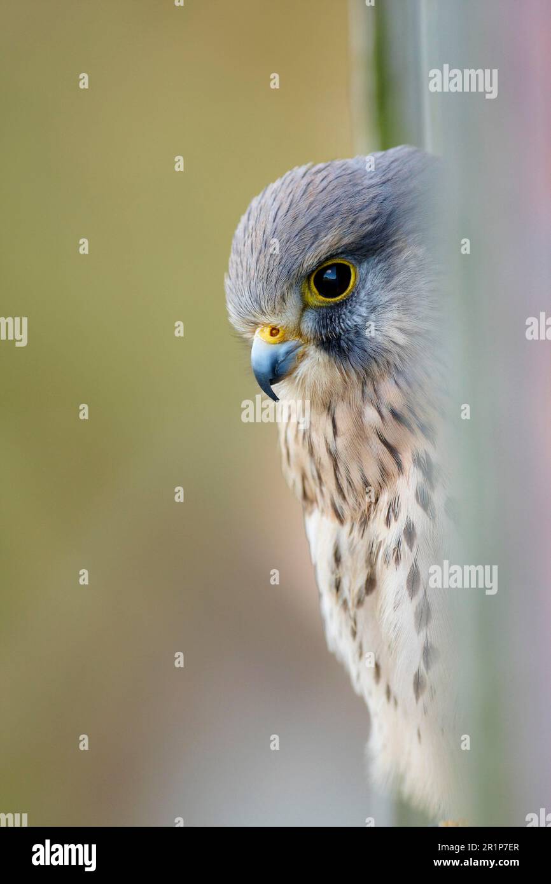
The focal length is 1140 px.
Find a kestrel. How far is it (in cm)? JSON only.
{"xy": [364, 428], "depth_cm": 24.1}
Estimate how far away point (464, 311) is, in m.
0.145
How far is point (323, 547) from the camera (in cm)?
26.4
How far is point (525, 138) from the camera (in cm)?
14.2
